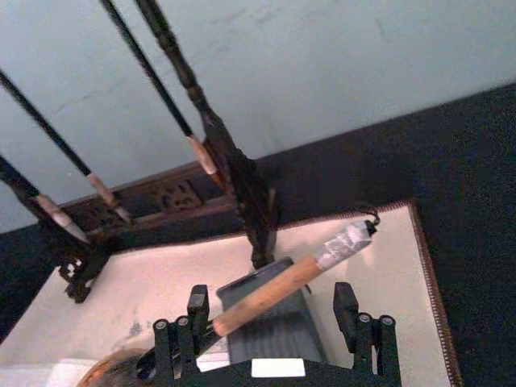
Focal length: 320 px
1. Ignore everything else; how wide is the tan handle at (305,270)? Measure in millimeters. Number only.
13
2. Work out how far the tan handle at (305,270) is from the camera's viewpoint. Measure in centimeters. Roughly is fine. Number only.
18
